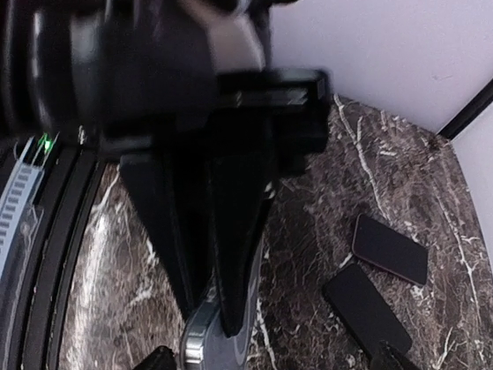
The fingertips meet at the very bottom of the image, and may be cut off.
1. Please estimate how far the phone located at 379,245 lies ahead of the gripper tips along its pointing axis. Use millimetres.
Roughly 292 millimetres
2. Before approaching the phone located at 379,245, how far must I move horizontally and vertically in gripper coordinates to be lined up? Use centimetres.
Right 15.1 centimetres, then down 13.7 centimetres
